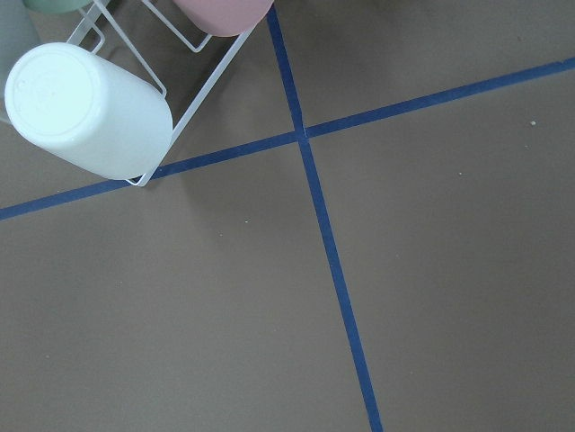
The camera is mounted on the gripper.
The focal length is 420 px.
**Question:** Which is the closer of the two, the point at (568, 104) or the point at (88, 78)?
**Answer:** point at (88, 78)

**Question:** In this picture, how far from the camera is the point at (349, 146) (centimetres)? Roughly is fine. Digits only.
**Answer:** 37

**Question:** What distance separates the point at (486, 31) from the camera (centimetres)? Roughly is fine. Digits only.
**Answer:** 37

**Question:** i need the depth for the point at (241, 100)
(in centimetres) Roughly is fine. Digits only.
**Answer:** 38

**Question:** Give me the range from the camera to the point at (517, 179). (in centimetres) Roughly is fine. Digits only.
**Answer:** 36

**Question:** Give me the depth of the point at (562, 346). (in centimetres) Roughly is fine. Digits only.
**Answer:** 36

**Question:** What is the direct line distance between the point at (486, 31) and the point at (517, 179) (centimetres)? Roughly is fine. Digits only.
**Answer:** 13

